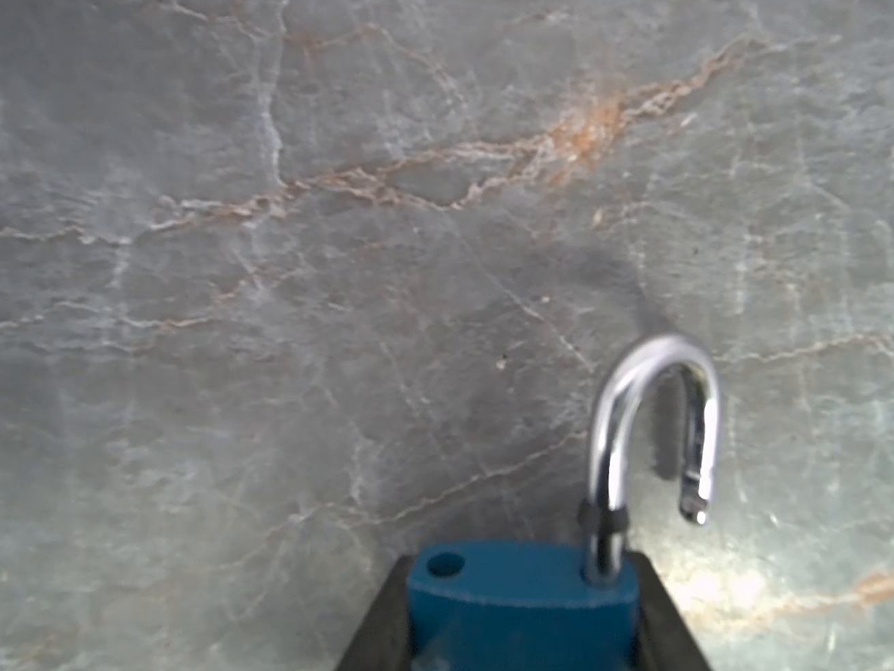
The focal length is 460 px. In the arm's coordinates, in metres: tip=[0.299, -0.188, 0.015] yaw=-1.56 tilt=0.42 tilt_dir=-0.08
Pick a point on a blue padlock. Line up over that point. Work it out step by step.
Blue padlock: pixel (521, 629)
Where the gripper would land: (507, 590)
Offset right in the image ≈ 0.001 m
Offset up in the image ≈ 0.009 m (measured in the arm's xy plane; from this camera angle, the point appears below the landing spot)
Image right, in the arm's axes = (cos(yaw), sin(yaw)) = (cos(-1.56), sin(-1.56)) = (0.011, -1.000)
Image up, in the arm's axes = (-sin(yaw), cos(yaw)) = (1.000, 0.011)
Move = offset right × image right + offset up × image up = 0.001 × (0.011, -1.000) + 0.009 × (1.000, 0.011) = (0.009, -0.001) m
Goal = tip + move = (0.299, -0.188) + (0.009, -0.001) = (0.308, -0.189) m
Length of the move = √(0.009² + (-0.001)²) = 0.009 m
Lined up before the move (within 0.02 m)? 0.009 < 0.02, so yes
